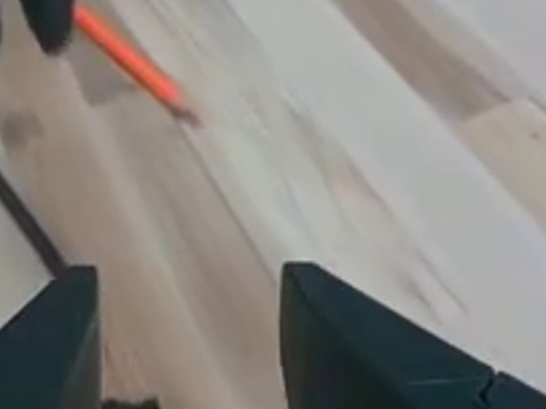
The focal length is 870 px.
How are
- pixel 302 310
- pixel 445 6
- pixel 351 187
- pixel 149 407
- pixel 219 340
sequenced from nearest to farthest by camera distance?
pixel 302 310 < pixel 149 407 < pixel 219 340 < pixel 351 187 < pixel 445 6

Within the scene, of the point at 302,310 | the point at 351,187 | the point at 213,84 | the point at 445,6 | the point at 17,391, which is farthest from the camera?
the point at 445,6

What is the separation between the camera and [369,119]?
38.6 centimetres

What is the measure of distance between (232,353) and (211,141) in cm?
10.5

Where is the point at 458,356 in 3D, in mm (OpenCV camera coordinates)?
(16, 14, 84)

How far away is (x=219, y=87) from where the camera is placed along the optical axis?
40.2cm

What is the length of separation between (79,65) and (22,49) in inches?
1.37

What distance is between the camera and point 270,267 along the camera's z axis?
0.336 meters

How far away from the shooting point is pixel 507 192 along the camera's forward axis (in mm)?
358

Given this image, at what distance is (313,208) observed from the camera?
35.4cm

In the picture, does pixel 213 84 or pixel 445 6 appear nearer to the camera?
pixel 213 84

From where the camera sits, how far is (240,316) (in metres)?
0.322

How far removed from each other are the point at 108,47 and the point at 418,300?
0.639 ft

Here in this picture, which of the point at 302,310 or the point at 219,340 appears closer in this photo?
the point at 302,310

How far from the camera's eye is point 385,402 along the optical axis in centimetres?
7.7

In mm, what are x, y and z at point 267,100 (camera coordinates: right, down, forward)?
(-4, -47, 396)

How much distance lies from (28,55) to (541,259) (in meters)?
0.252

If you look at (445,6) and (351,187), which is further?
(445,6)

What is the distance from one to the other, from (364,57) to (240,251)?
4.89 inches

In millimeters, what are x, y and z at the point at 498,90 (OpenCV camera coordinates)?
(94, -50, 395)

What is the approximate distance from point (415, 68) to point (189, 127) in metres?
0.105

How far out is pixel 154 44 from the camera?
42.4 centimetres

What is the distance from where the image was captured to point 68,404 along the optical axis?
0.072 metres
